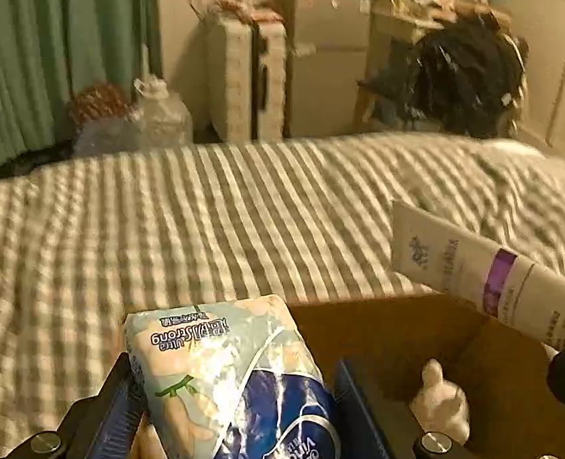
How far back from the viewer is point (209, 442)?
0.08m

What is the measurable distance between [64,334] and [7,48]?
6.640 ft

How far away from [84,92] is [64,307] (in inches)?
77.96

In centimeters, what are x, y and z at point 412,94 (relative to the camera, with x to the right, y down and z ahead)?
(43.4, -44.8, 126.9)

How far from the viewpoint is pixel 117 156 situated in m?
0.44

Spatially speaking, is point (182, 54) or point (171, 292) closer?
point (171, 292)

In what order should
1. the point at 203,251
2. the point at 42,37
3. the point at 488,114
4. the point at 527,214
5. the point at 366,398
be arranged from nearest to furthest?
the point at 366,398 < the point at 203,251 < the point at 527,214 < the point at 488,114 < the point at 42,37

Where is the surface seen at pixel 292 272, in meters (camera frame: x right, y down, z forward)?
(0.008, 0.035, 0.331)

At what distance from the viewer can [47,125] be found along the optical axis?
189.3 cm

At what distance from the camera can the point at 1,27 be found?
4.848ft

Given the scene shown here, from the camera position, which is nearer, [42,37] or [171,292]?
[171,292]

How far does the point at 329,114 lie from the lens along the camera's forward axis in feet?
6.44

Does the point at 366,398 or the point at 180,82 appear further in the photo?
the point at 180,82

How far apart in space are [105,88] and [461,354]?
211.8cm

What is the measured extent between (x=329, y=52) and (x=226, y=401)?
192.5cm

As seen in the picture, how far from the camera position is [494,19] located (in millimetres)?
1252

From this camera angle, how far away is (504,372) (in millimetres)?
212

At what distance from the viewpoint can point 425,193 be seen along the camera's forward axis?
40.7cm

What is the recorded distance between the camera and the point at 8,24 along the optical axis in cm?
149.8

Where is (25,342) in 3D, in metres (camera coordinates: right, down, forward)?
(-0.176, 0.076, 0.237)

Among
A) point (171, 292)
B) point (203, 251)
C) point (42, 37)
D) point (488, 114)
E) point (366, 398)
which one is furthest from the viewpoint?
point (42, 37)

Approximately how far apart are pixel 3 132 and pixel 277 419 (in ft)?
7.29

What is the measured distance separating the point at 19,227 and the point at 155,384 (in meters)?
0.30
